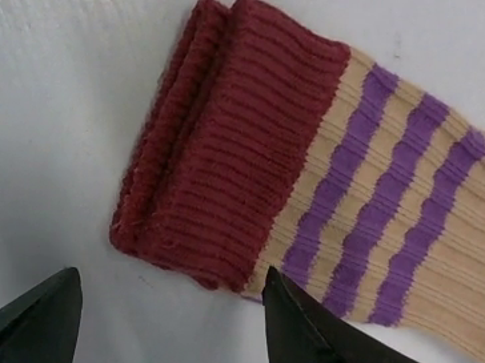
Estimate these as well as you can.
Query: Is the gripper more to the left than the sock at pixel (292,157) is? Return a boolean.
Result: True
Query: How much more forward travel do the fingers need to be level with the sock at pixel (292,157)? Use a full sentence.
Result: The fingertips would come level with the sock at pixel (292,157) after a forward move of 2.9 cm.
